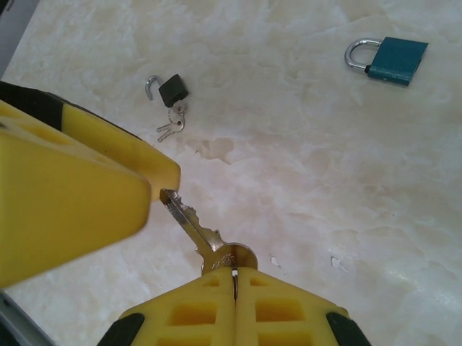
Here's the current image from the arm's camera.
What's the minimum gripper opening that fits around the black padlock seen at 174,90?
approximately 31 mm

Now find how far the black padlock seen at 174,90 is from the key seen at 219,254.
approximately 279 mm

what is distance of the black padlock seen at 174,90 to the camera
approximately 335 mm

